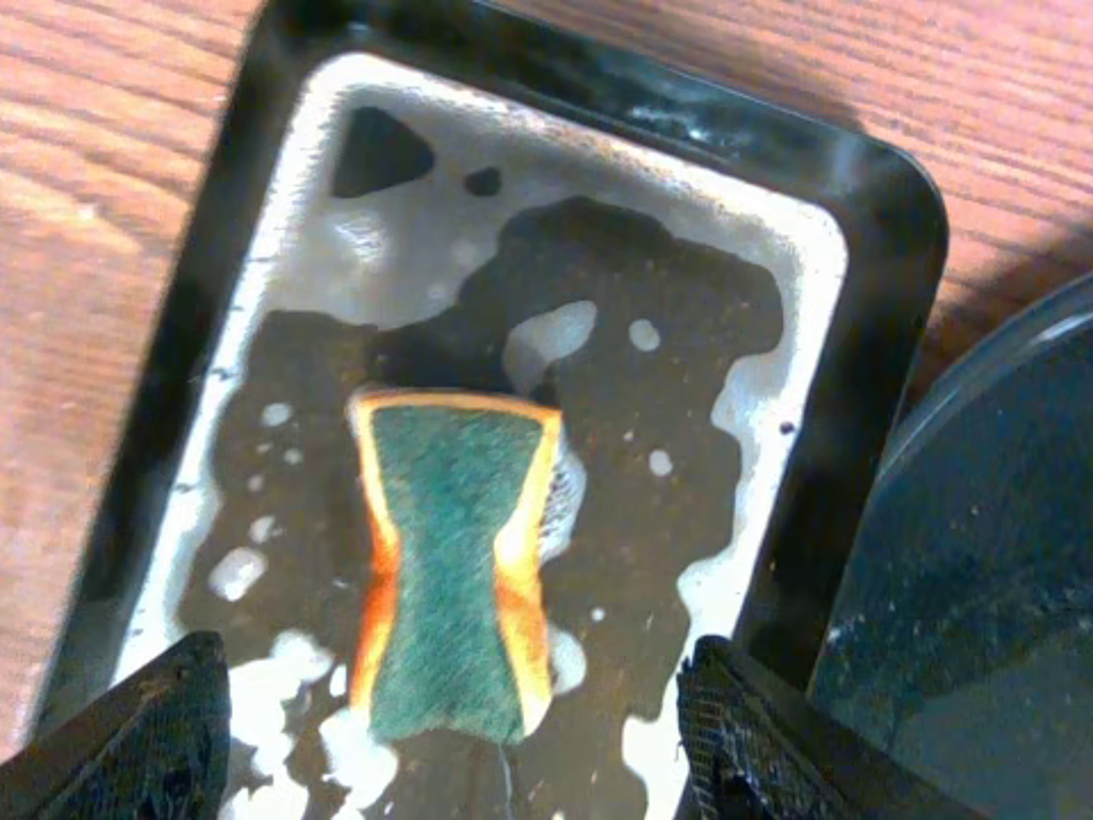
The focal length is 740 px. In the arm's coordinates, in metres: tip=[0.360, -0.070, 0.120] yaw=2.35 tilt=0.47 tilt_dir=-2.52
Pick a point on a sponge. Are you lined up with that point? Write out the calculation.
Sponge: at (458, 447)
Spot straight below the gripper: (424, 543)
Error right in the picture ≈ 0.009 m
Error up in the picture ≈ 0.025 m
Picture right, in the arm's axes = (cos(yaw), sin(yaw)) = (cos(2.35), sin(2.35)) = (-0.703, 0.711)
Picture up, in the arm's axes = (-sin(yaw), cos(yaw)) = (-0.711, -0.703)
Move = error right × picture right + error up × picture up = 0.009 × (-0.703, 0.711) + 0.025 × (-0.711, -0.703) = (-0.024, -0.011) m
New position = tip + move = (0.360, -0.070) + (-0.024, -0.011) = (0.336, -0.081) m
Length of the move = √((-0.024)² + (-0.011)²) = 0.026 m
Lined up (within 0.02 m)? 0.026 ≥ 0.02, so no
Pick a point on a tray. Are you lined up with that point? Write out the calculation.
Tray: at (508, 215)
Spot straight below the gripper: (424, 543)
Error right in the picture ≈ 0.025 m
Error up in the picture ≈ 0.093 m
Picture right, in the arm's axes = (cos(yaw), sin(yaw)) = (cos(2.35), sin(2.35)) = (-0.703, 0.711)
Picture up, in the arm's axes = (-sin(yaw), cos(yaw)) = (-0.711, -0.703)
Move = error right × picture right + error up × picture up = 0.025 × (-0.703, 0.711) + 0.093 × (-0.711, -0.703) = (-0.084, -0.048) m
New position = tip + move = (0.360, -0.070) + (-0.084, -0.048) = (0.276, -0.118) m
Length of the move = √((-0.084)² + (-0.048)²) = 0.097 m
Lined up (within 0.02 m)? 0.097 ≥ 0.02, so no
